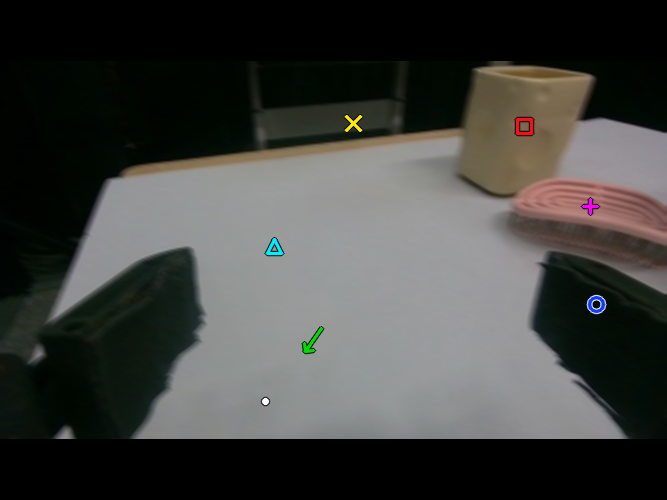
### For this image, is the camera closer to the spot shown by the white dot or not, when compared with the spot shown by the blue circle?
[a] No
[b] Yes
[a]

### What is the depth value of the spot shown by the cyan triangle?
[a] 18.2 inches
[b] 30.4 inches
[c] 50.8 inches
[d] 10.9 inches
[d]

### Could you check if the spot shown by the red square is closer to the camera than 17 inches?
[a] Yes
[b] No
[a]

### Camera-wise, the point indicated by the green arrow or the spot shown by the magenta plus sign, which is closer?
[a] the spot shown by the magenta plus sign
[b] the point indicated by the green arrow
[b]

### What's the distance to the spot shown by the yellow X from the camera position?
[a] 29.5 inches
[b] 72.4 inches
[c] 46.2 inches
[b]

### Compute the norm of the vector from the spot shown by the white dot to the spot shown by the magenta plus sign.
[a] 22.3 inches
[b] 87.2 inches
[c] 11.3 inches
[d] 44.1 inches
[c]

